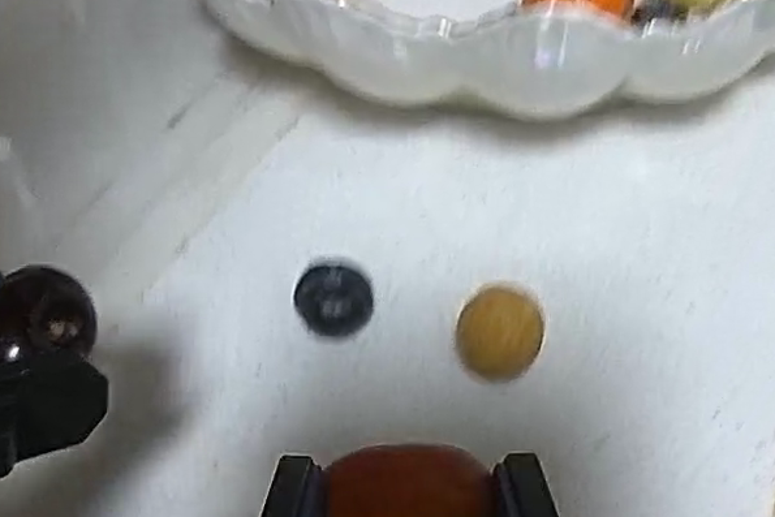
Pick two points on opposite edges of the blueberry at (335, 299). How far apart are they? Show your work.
Real size ≈ 2.2 cm
Edges: (293, 299), (373, 299)
Size in pixels = 373 − 293 = 80 px
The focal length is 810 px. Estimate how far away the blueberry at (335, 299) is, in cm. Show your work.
Depth = focal length × real size / size in pixels = 810 × 2.2 / 80 = 22.3 cm
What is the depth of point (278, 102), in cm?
29.9
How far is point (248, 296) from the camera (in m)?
0.234
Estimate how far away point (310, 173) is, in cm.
26.9
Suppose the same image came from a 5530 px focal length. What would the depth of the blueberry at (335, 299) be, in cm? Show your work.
Depth = focal length × real size / size in pixels = 5530 × 2.2 / 80 = 152.1 cm
